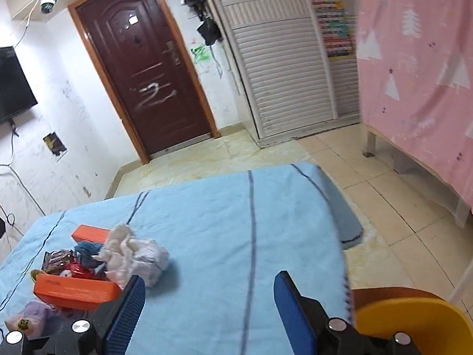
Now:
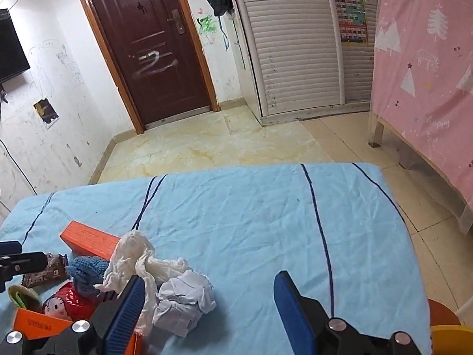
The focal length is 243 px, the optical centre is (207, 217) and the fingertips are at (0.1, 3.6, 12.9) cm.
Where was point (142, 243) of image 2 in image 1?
[126, 230]
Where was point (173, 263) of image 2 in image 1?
[145, 242]
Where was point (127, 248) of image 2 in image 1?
[116, 234]
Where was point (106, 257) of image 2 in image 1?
[102, 242]
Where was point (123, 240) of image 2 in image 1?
[113, 229]
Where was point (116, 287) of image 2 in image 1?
[107, 259]
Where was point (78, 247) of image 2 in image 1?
[83, 239]
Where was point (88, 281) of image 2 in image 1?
[88, 255]
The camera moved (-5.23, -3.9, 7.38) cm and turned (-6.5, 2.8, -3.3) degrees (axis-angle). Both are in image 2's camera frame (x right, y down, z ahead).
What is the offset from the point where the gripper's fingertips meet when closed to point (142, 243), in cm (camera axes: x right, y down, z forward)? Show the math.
Same point in image 1: (126, 230)
Lens distortion: small
Without the rotation = (126, 230) rotated by (6.5, -2.8, 3.3) degrees = (113, 197)
Disparity in y = 197 - 243 = -46 px
Pixels from centre = 197 - 217 = -20 px
Depth = (focal length * move down - pixels from centre * move ahead) / disparity = (243 * (-3.9) - (-20) * 7.38) / (-46) = (-947.7 - (-147.6)) / (-46) = -800.1 / (-46) = 17.4 cm
Right of the camera = (x - centre x) * depth / focal length = (142 - 207) * 17.4 / 243 = -4.7 cm
Down from the camera = (y - centre y) * depth / focal length = (243 - 217) * 17.4 / 243 = 1.9 cm
Offset = (right, down, depth) - fingertips = (-4.7, 1.9, 17.4) - (0.1, 3.6, 12.9) = (-4.8, -1.7, 4.5) cm
If I closed now, would that point be between the fingertips? no
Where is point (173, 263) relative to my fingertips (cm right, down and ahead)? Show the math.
Same point in image 1: (145, 242)
Lens distortion: small
Without the rotation = (145, 242) rotated by (6.5, -2.8, 3.3) degrees = (132, 211)
Disparity in y = 211 - 263 = -52 px
Pixels from centre = 211 - 217 = -6 px
Depth = (focal length * move down - pixels from centre * move ahead) / disparity = (243 * (-3.9) - (-6) * 7.38) / (-52) = (-947.7 - (-44.28)) / (-52) = -903.42 / (-52) = 17.4 cm
Right of the camera = (x - centre x) * depth / focal length = (173 - 207) * 17.4 / 243 = -2.4 cm
Down from the camera = (y - centre y) * depth / focal length = (263 - 217) * 17.4 / 243 = 3.3 cm
Offset = (right, down, depth) - fingertips = (-2.4, 3.3, 17.4) - (0.1, 3.6, 12.9) = (-2.5, -0.3, 4.5) cm
If I closed now, would that point be between the fingertips? no
